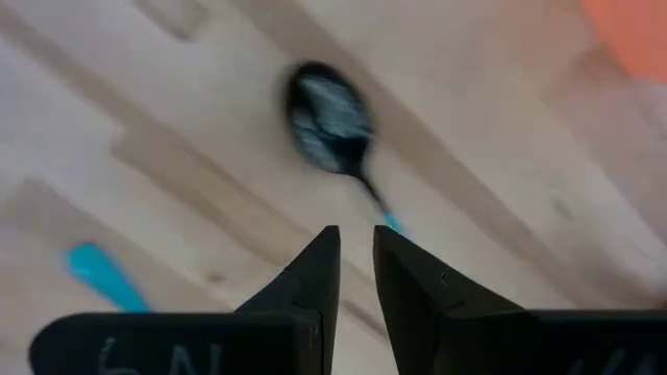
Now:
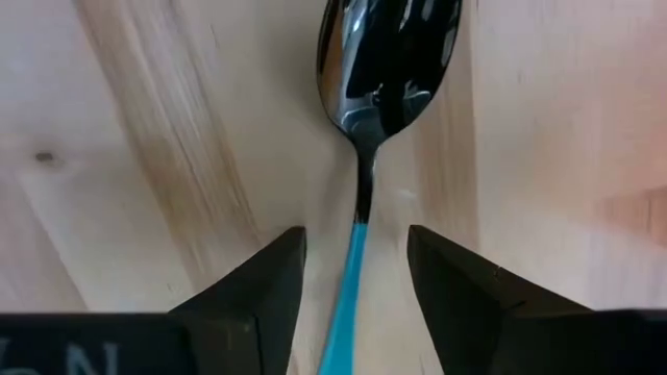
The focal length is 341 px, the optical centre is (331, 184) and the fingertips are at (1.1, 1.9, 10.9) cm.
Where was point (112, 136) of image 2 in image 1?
[238, 252]
